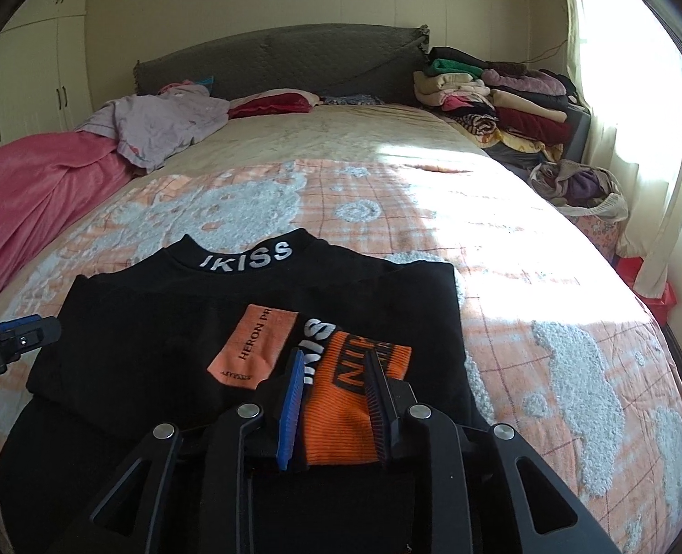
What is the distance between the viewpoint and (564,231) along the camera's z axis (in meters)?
0.35

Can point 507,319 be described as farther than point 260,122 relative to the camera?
No

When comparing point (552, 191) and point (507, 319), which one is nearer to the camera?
point (507, 319)

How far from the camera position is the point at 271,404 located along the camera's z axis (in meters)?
0.08

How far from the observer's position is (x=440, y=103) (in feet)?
4.01

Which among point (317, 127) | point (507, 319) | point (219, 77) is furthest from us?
point (219, 77)

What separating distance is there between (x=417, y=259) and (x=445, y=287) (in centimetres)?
7.0

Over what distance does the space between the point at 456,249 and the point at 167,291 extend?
0.30 m

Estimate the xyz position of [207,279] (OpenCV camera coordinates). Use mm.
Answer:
(-123, 1, 240)

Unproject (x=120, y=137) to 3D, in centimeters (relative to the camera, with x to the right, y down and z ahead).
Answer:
(-61.9, -40.6, 54.2)

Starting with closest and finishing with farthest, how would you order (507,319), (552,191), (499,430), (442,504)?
(442,504) → (499,430) → (507,319) → (552,191)

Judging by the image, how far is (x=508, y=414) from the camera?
5.75 inches

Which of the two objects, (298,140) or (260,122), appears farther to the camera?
(260,122)

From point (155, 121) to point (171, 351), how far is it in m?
0.92

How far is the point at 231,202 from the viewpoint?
0.39 metres

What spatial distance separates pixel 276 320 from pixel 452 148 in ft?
2.31

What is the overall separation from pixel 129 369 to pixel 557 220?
1.996ft

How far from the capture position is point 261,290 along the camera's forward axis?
230 millimetres

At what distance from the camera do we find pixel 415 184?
0.45 metres

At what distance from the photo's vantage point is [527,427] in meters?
0.14

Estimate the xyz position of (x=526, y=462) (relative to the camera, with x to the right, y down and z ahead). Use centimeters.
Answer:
(5.0, 4.9, 5.0)

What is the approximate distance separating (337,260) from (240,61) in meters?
1.95

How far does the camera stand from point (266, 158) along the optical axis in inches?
22.74
